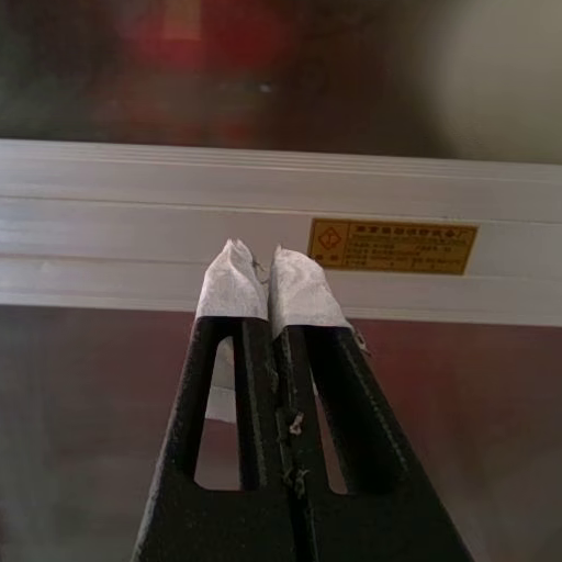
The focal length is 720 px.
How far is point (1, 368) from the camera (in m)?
0.472
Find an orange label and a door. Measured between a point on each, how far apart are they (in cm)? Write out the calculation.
Orange label: pixel (392, 246), depth ≈ 39.6 cm
Door: pixel (267, 23), depth ≈ 33.1 cm
Gap in the image plane ≈ 12.4 cm
Depth gap = 39.6 - 33.1 = 6.5 cm
Total distance = sqrt(gap in the image plane^2 + depth gap^2) = sqrt(12.4^2 + 6.5^2) = 14.0 cm
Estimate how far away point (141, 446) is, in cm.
52.3
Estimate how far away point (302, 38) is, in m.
0.334
